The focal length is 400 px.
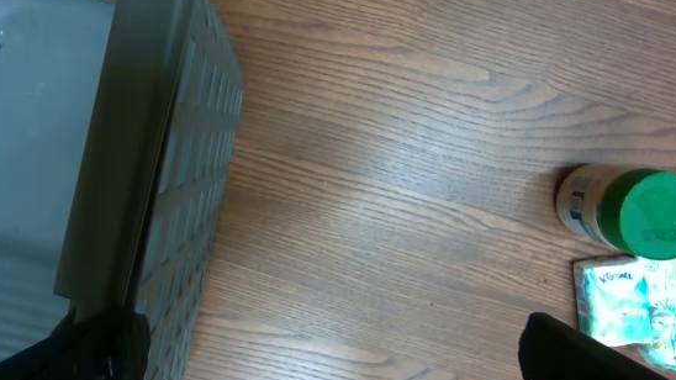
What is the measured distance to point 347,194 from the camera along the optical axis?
374 millimetres

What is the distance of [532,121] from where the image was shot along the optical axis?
0.37m

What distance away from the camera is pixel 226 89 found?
0.25 m

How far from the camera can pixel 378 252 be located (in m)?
0.38

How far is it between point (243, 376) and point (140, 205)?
0.35m

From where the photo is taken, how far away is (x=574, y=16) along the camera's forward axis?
35.8cm

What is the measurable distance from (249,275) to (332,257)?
81mm

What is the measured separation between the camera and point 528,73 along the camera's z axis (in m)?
0.36

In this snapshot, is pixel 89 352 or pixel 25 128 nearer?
pixel 89 352

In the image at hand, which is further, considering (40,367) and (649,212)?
(649,212)

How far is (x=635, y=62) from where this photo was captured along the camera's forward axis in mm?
363

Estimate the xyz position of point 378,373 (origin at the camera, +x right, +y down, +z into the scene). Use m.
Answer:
(0.039, 0.180, 0.396)

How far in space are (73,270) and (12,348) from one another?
38.6cm

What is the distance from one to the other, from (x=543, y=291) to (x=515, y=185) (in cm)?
10.7

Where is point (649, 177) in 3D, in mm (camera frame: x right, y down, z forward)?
(223, -9, 288)

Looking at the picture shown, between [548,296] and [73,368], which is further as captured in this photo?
[548,296]

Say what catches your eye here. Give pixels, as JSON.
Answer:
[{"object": "grey mesh basket", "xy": [168, 149]}]

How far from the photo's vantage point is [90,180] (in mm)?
97
